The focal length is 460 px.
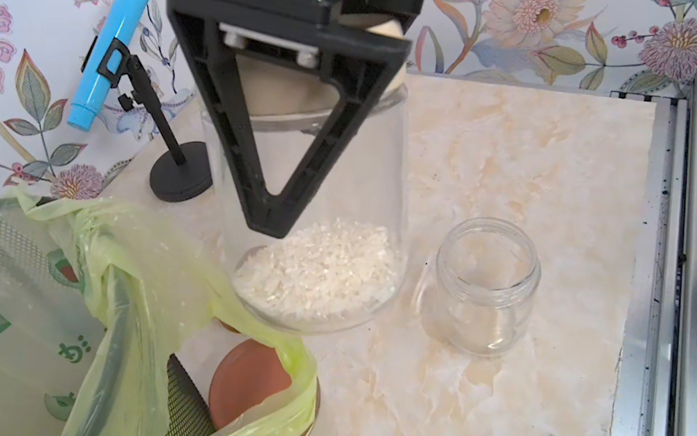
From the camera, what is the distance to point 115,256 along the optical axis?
0.751 ft

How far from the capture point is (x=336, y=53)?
11.6 cm

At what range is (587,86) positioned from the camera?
2.485 ft

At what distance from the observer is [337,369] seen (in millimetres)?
470

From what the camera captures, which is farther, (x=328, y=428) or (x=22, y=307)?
(x=328, y=428)

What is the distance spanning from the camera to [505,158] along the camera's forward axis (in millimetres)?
625

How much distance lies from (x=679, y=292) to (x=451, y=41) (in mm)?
486

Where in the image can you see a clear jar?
[372, 175]

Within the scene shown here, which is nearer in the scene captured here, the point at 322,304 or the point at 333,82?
the point at 333,82

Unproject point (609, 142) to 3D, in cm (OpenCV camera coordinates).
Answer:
(32.3, -9.0, 61.7)

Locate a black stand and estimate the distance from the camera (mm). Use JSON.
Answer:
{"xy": [106, 67], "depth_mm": 518}

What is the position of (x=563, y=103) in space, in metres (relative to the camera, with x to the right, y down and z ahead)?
(0.294, -0.150, 0.676)

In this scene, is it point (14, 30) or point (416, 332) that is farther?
point (14, 30)

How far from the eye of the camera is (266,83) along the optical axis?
13.5cm

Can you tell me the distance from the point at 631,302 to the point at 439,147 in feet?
0.924

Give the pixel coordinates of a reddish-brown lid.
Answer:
(251, 380)

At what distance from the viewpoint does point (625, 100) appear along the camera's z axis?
661mm

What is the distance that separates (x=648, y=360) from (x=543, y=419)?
11.7 centimetres

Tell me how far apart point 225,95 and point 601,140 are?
609 millimetres

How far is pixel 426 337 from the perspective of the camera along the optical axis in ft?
1.586
